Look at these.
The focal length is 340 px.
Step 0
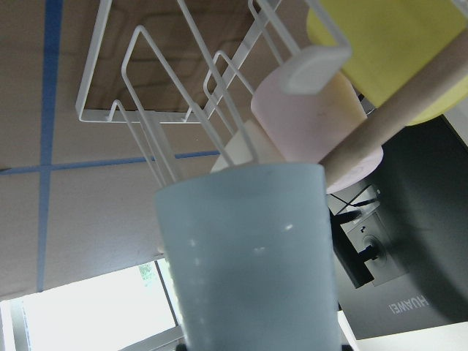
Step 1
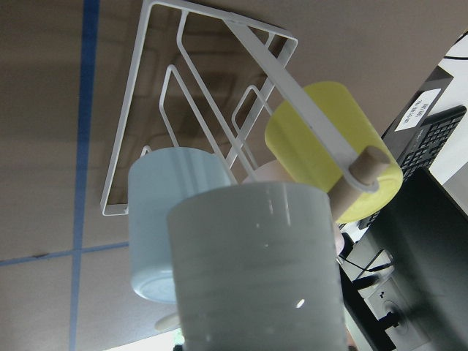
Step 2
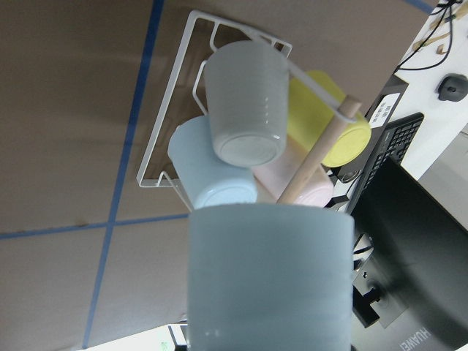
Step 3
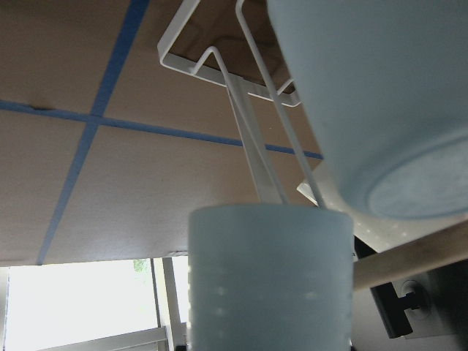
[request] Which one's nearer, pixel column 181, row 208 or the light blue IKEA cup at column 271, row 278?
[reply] the light blue IKEA cup at column 271, row 278
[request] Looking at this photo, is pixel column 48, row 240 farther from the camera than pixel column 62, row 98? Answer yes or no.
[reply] yes
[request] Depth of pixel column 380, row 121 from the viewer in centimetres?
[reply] approximately 7 cm
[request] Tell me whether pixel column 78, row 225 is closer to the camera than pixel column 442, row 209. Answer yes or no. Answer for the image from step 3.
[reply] no
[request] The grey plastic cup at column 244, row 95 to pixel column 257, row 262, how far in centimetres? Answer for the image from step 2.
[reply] approximately 18 cm
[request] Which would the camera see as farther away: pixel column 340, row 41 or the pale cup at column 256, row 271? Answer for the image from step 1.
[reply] pixel column 340, row 41
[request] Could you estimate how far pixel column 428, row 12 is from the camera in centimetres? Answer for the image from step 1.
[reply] approximately 34 cm
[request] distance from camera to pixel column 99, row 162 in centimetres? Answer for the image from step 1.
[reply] approximately 32 cm
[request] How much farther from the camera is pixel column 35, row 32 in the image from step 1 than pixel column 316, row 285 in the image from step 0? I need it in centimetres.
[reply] 11 cm
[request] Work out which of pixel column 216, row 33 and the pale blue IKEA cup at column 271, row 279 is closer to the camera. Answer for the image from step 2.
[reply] the pale blue IKEA cup at column 271, row 279
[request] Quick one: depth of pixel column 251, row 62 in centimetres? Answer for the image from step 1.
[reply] approximately 30 cm
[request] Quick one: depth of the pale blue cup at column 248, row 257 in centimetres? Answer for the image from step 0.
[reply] approximately 10 cm
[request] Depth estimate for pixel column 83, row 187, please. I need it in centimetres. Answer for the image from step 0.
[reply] approximately 40 cm
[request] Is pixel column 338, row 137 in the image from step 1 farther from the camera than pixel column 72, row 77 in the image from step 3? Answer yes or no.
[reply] no
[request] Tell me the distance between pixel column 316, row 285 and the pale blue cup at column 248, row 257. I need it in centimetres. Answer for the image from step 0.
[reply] approximately 3 cm
